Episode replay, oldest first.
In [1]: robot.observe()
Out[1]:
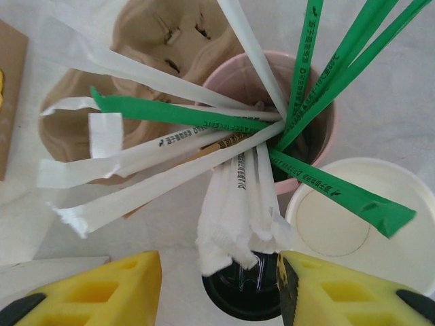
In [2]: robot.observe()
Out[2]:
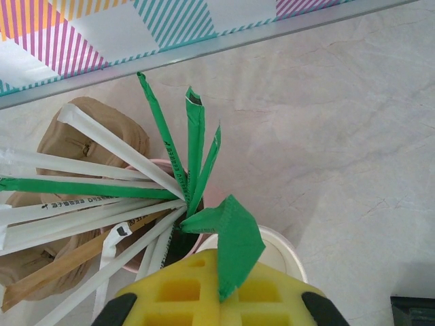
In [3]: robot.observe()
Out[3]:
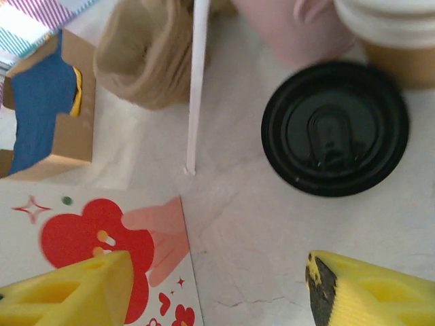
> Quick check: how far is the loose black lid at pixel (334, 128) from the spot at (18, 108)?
55.5cm.
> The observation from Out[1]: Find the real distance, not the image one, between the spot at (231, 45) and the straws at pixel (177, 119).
10.3cm.
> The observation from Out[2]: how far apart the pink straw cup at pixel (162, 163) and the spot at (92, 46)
26.0cm.
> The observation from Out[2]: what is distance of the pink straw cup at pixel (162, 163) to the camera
23.6cm.
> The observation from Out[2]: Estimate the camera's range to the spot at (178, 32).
38.0cm.
